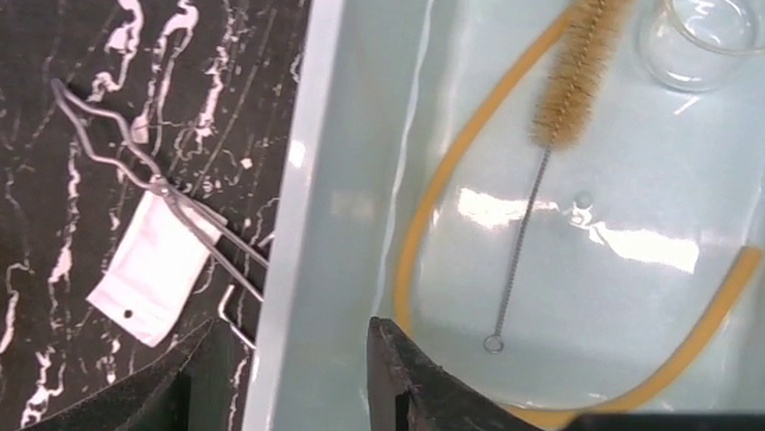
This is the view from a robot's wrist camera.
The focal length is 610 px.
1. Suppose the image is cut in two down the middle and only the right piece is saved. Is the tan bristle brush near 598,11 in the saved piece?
yes
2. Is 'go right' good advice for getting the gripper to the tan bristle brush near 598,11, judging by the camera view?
yes
